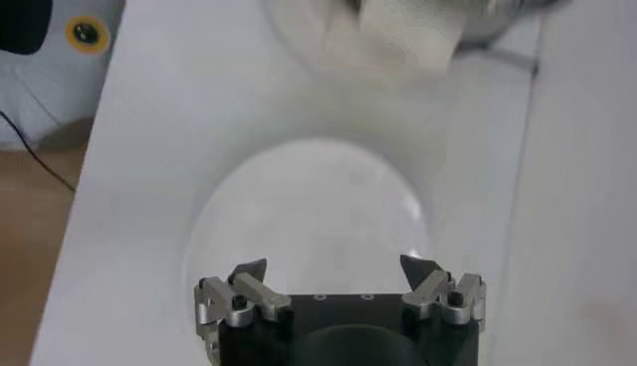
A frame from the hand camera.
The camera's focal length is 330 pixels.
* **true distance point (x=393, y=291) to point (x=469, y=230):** 158 mm.
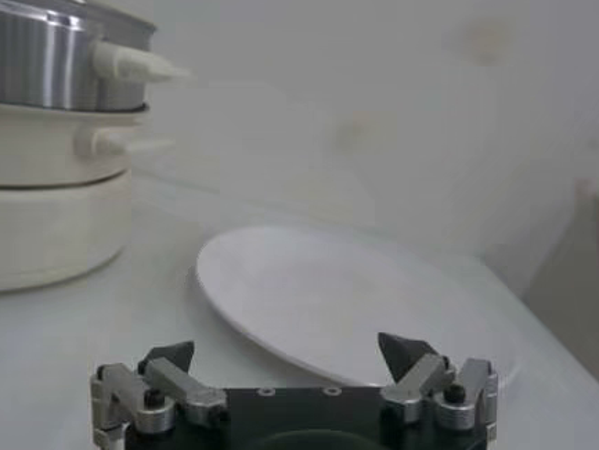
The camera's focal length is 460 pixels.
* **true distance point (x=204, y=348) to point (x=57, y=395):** 111 mm.
